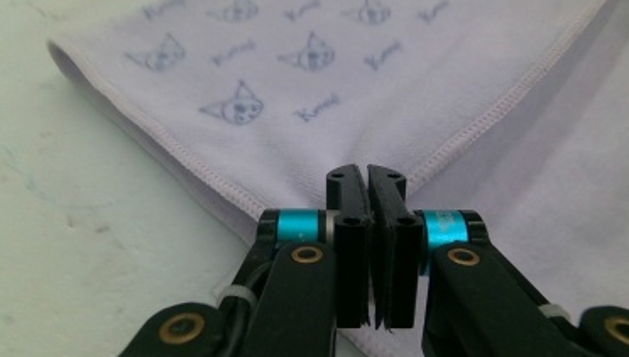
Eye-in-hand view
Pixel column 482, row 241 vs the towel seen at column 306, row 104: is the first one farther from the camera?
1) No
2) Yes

1

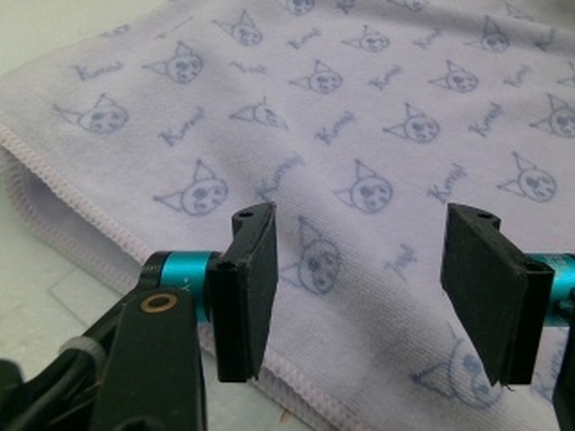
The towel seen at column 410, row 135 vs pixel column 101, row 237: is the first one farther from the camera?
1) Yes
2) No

1

